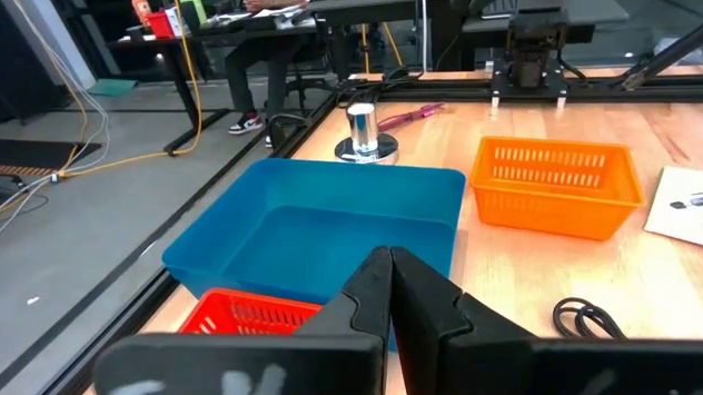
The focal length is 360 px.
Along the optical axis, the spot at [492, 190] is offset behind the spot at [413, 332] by 11.0 in.
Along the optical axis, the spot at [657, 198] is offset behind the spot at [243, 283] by 3.3 in.
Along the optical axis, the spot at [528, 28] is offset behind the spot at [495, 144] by 4.9 in.
